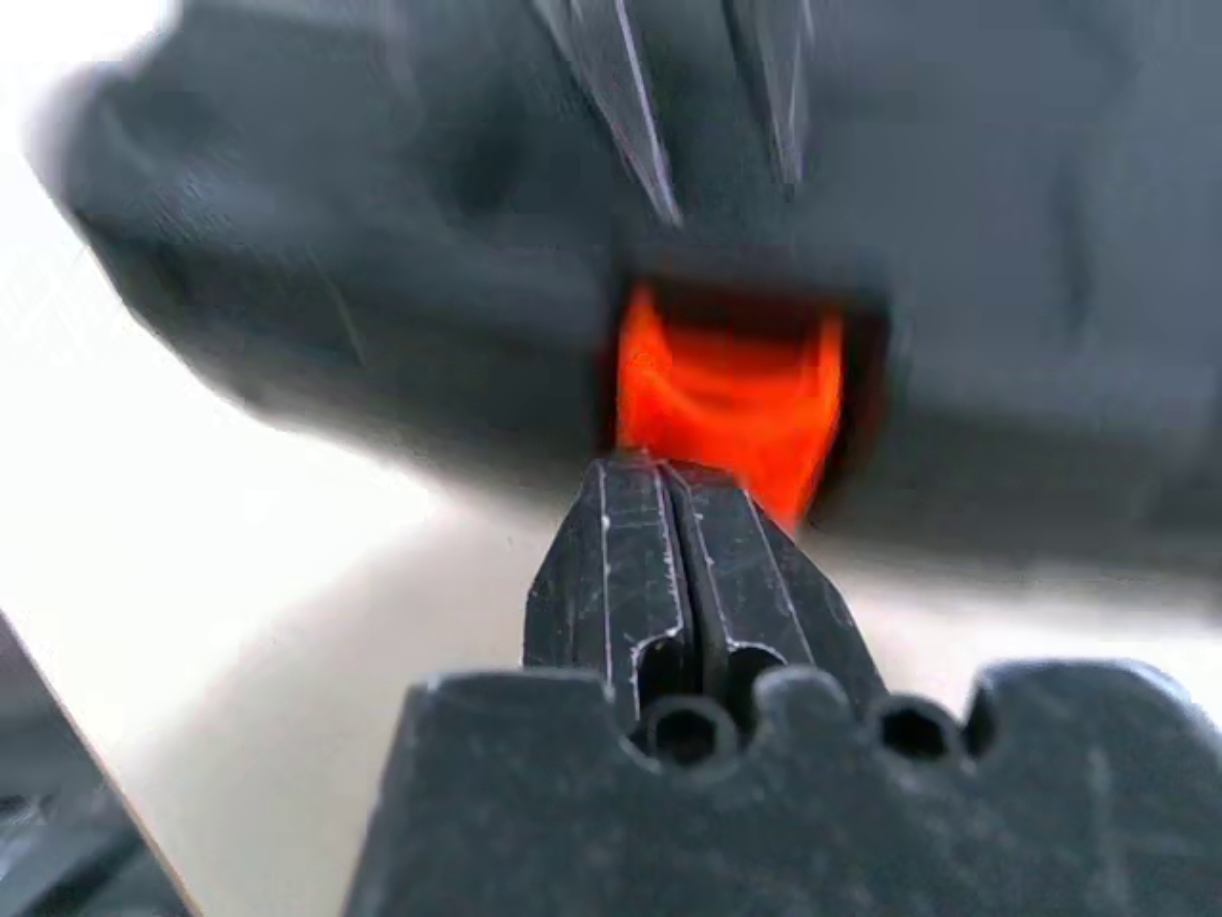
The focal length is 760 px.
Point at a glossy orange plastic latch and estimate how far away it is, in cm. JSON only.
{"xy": [745, 405], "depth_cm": 8.7}
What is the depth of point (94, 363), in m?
0.17
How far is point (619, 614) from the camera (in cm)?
6.3
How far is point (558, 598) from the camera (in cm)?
6.7
